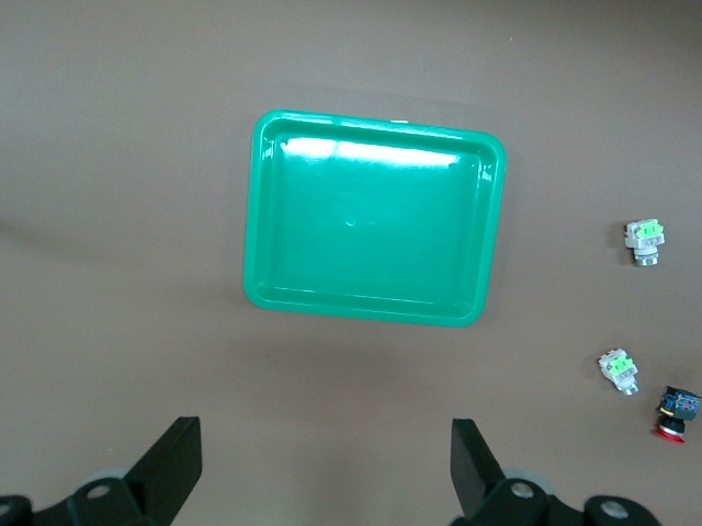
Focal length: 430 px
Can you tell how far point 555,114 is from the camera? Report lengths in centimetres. 58
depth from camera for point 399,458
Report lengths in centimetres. 67
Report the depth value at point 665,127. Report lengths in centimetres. 58
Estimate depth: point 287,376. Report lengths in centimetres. 64
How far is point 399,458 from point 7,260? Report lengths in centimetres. 65
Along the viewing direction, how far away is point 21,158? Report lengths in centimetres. 57
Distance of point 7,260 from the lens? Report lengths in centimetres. 59
